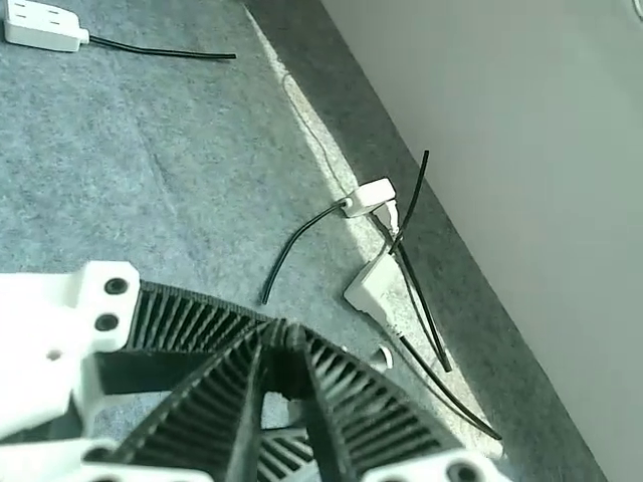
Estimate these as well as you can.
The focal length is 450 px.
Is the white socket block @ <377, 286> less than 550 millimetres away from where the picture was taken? Yep.
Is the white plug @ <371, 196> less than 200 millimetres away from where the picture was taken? Nope.
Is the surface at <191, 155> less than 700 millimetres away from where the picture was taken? Yep.
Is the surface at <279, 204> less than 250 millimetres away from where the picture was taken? Nope.
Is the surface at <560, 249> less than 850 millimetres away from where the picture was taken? Yep.
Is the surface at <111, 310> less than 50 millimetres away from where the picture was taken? Nope.
